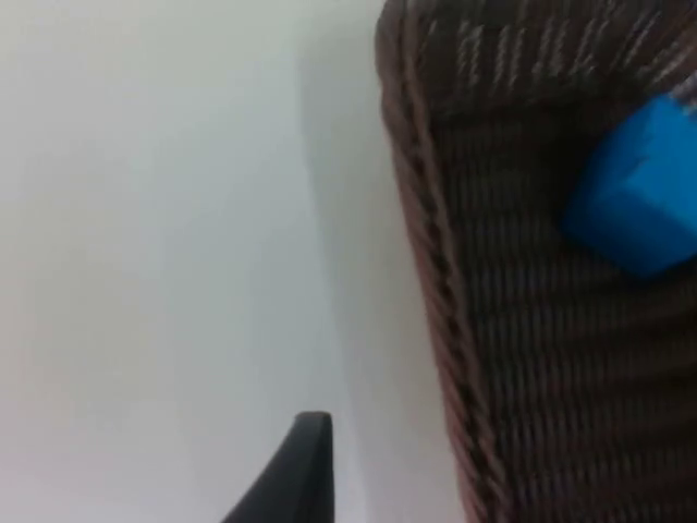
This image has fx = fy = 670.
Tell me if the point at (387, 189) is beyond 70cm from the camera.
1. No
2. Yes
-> 1. No
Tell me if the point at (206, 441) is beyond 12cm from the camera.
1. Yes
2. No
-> 1. Yes
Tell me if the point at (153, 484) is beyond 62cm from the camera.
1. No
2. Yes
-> 1. No
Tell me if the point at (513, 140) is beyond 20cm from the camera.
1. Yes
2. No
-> 1. Yes
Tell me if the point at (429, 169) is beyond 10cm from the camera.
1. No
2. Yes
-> 2. Yes
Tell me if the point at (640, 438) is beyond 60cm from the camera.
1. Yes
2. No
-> 2. No
